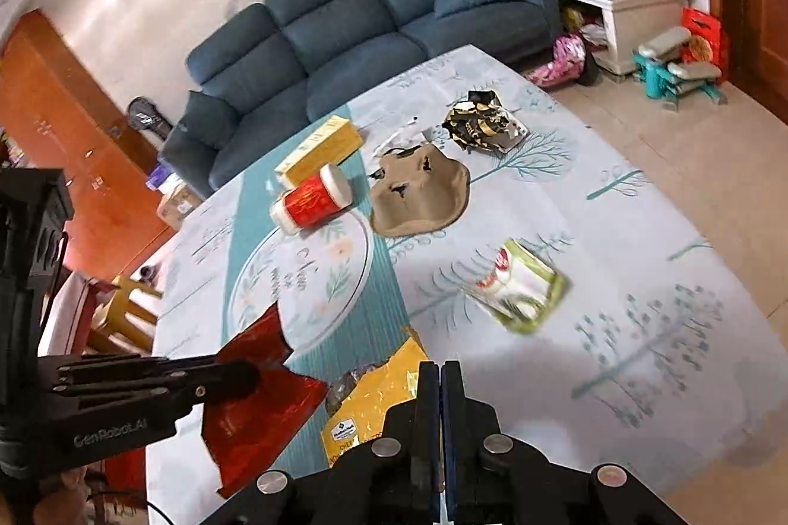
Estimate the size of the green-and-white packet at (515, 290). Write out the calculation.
Physical span ≈ 5.5 cm
Edges: (493, 317), (541, 259)
Span in pixels = √((541 − 493)² + (317 − 259)²) = 75 px
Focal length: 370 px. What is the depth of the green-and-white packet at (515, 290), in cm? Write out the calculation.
Depth = focal length × physical span ÷ span in pixels = 370 × 5.5 ÷ 75 = 27.1 cm
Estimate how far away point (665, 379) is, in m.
0.196
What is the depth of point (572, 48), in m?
1.249
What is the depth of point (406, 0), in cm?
151.1
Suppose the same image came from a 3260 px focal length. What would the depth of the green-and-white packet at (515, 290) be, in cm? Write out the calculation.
Depth = focal length × physical span ÷ span in pixels = 3260 × 5.5 ÷ 75 = 239.1 cm
